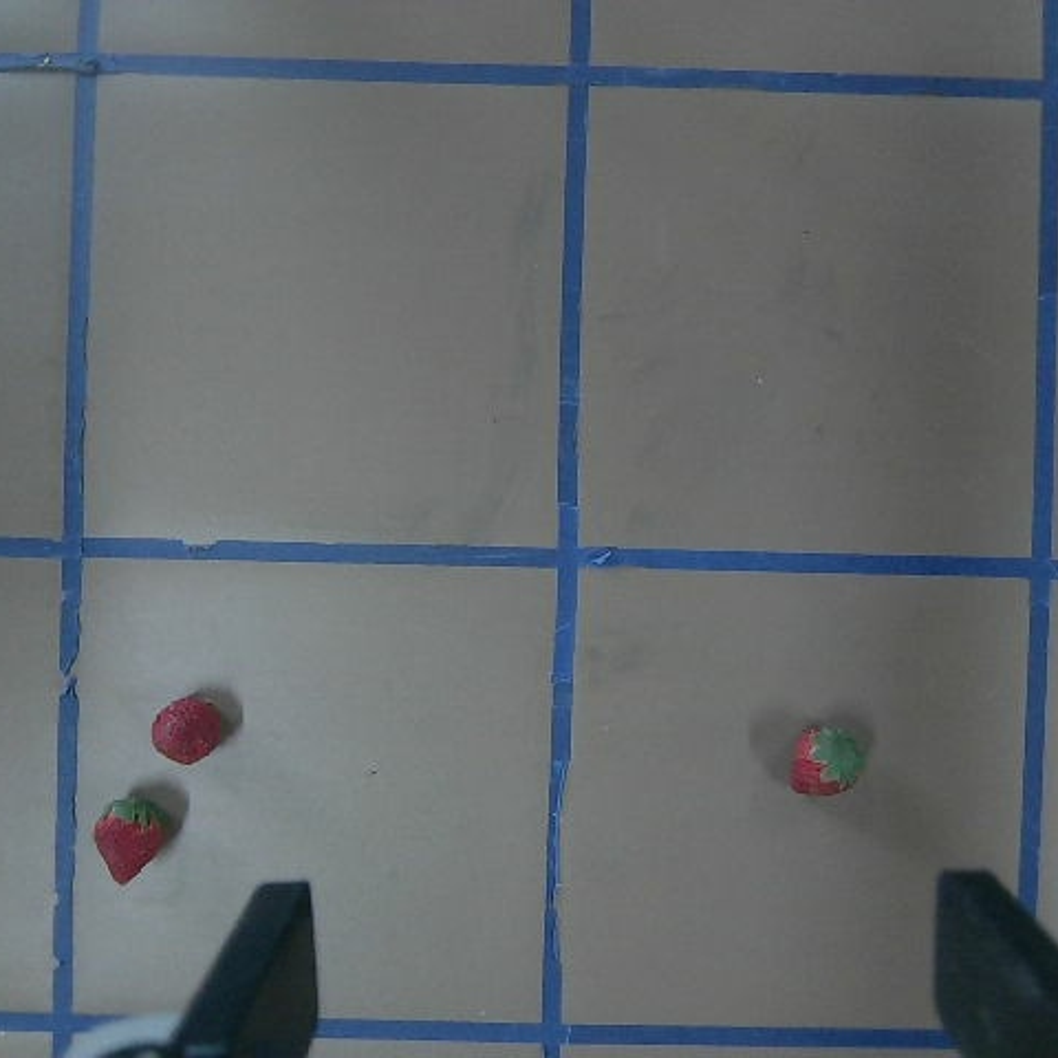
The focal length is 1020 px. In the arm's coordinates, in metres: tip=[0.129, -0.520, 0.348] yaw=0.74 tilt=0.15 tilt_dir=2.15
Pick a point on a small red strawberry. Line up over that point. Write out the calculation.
Small red strawberry: pixel (133, 827)
Spot straight below the gripper: (558, 682)
Gap right in the picture ≈ -0.203 m
Gap up in the picture ≈ -0.061 m
Picture right, in the arm's axes = (cos(yaw), sin(yaw)) = (cos(0.74), sin(0.74)) = (0.738, 0.674)
Picture up, in the arm's axes = (-sin(yaw), cos(yaw)) = (-0.674, 0.738)
Move = gap right × picture right + gap up × picture up = -0.203 × (0.738, 0.674) + (-0.061) × (-0.674, 0.738) = (-0.109, -0.182) m
Target = tip + move = (0.129, -0.520) + (-0.109, -0.182) = (0.020, -0.702) m
Length of the move = √((-0.109)² + (-0.182)²) = 0.212 m
Lined up before the move (within 0.02 m)? 0.212 ≥ 0.02, so no
